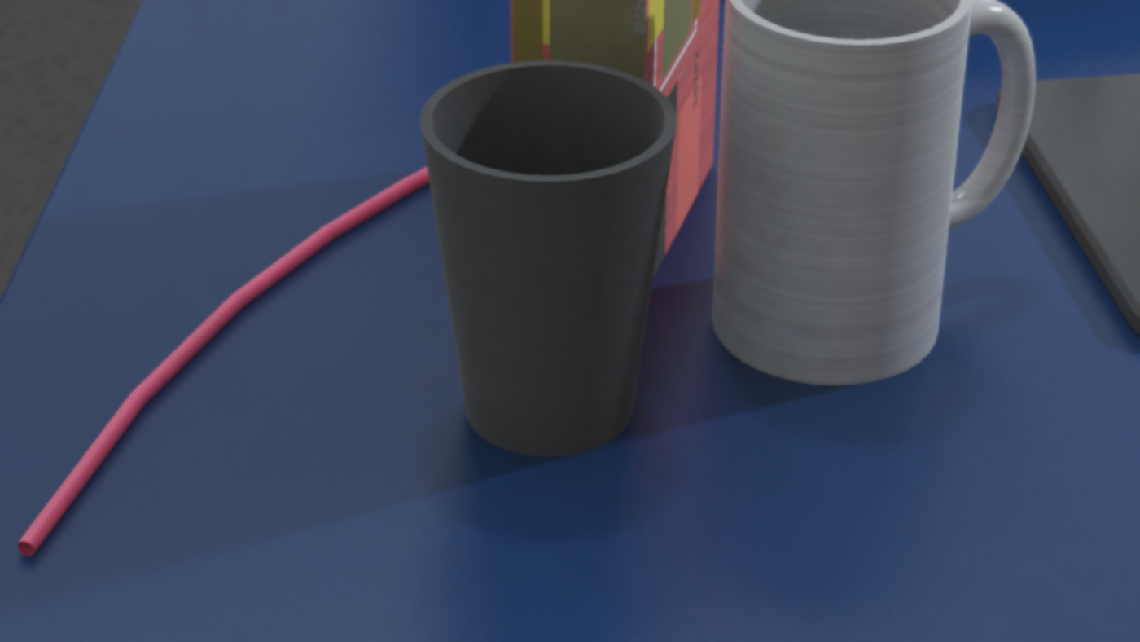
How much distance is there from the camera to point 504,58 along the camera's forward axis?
86.5 centimetres

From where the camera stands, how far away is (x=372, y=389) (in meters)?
0.687

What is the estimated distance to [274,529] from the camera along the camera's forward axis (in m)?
0.632

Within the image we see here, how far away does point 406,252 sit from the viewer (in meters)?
0.751

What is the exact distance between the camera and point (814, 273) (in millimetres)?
670

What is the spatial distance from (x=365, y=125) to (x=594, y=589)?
26.2 centimetres

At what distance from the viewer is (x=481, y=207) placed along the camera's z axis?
61.2 cm

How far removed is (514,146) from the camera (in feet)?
2.178

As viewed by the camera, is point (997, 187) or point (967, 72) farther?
point (967, 72)

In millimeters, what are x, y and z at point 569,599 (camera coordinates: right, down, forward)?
(0, 71, 608)

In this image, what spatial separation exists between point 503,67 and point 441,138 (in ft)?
0.097

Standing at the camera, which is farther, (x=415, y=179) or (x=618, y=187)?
(x=415, y=179)

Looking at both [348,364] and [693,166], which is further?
[693,166]

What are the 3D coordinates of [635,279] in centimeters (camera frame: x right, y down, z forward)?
(1.7, -1.1, 63.5)

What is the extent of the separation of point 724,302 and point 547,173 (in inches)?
2.74

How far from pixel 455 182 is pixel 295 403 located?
102 mm

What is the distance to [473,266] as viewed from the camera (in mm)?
627
